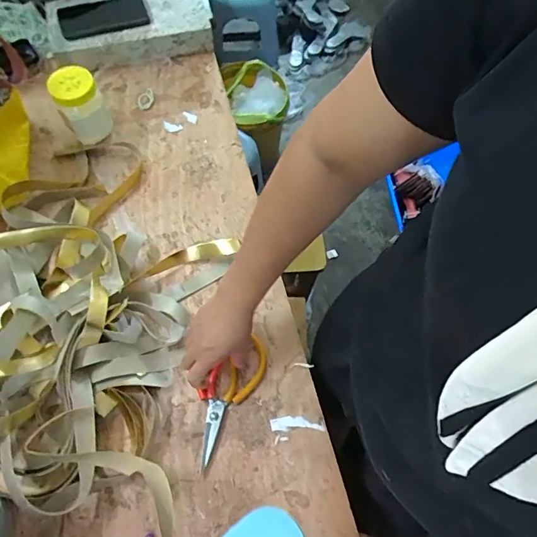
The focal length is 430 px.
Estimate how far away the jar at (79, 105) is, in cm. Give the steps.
Endpoints: (60, 67), (103, 140)
Real size ≈ 14.3 cm
Size in the image = √((103 - 60)² + (140 - 67)²) = 85 px
Distance = focal length × real size / size in the image = 430 × 14.3 / 85 = 72.3 cm
